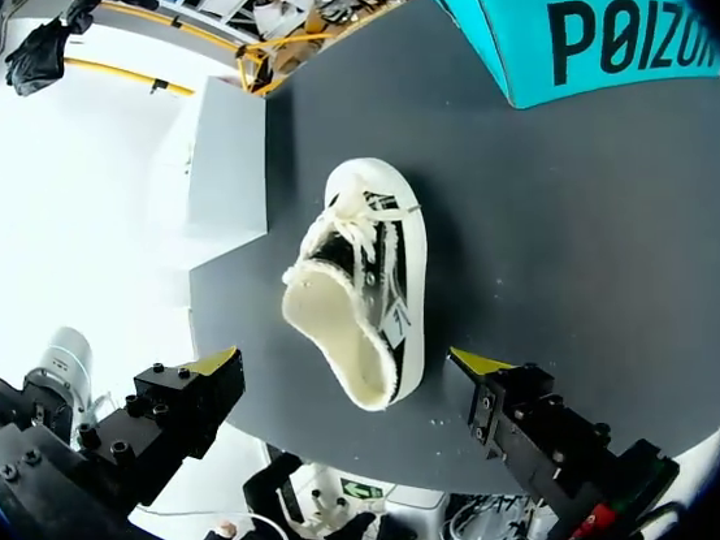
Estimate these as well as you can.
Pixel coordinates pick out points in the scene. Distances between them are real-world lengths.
A straight line from the spot at pixel [484, 106] to the spot at pixel [355, 64] would be 21.7 cm long.
Of the spot at pixel [484, 106] and the spot at pixel [242, 443], the more remote from the camera is the spot at pixel [242, 443].
From the spot at pixel [381, 104] to the spot at pixel [242, 443] it is 186.1 cm.
Measured point to point, the spot at pixel [320, 148] and the spot at pixel [491, 461] are 45.0 cm apart.
The camera depth at the spot at pixel [320, 148] is 36.2 cm.
The spot at pixel [381, 104] appears at a camera distance of 30.3 cm.
Of the spot at pixel [437, 135] and the spot at pixel [355, 64], the one sitting further away is the spot at pixel [355, 64].
The z-distance from the camera to the spot at pixel [491, 461] is 21.5 cm.
